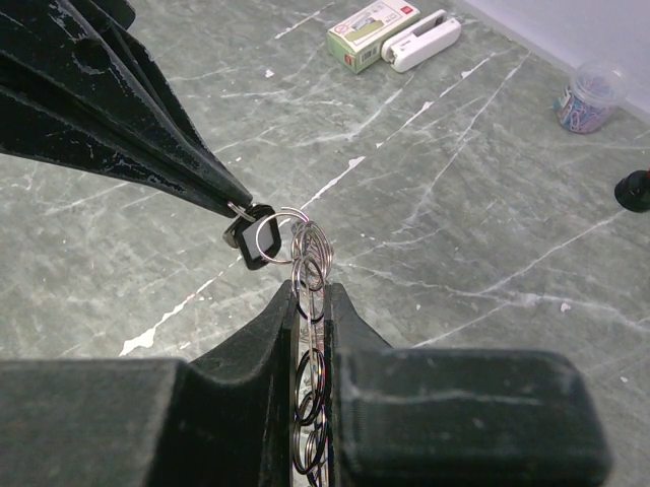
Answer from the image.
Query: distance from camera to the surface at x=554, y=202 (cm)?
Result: The surface at x=554, y=202 lies at roughly 42.8 cm from the camera.
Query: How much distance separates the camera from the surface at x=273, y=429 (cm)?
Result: In this image, the depth of the surface at x=273, y=429 is roughly 7.8 cm.
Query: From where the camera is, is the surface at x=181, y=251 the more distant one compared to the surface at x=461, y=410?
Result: yes
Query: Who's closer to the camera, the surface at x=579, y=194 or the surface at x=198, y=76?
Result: Of the two, the surface at x=579, y=194 and the surface at x=198, y=76, the one nearest the camera is the surface at x=579, y=194.
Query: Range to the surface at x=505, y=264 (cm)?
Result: The camera sees the surface at x=505, y=264 at a depth of 40.3 cm.
